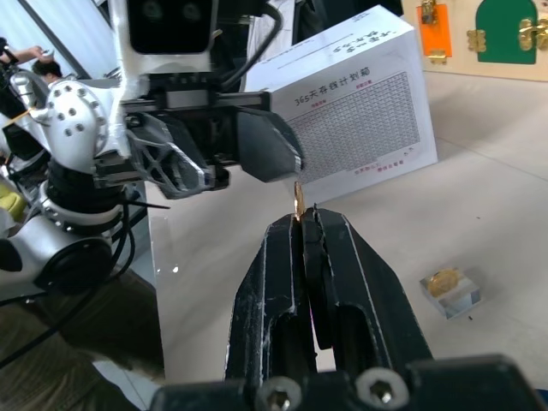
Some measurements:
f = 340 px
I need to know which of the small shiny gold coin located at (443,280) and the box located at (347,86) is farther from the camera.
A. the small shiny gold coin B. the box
B.
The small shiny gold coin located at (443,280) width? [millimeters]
15 millimeters
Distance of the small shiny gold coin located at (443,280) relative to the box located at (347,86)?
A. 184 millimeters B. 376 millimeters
A.
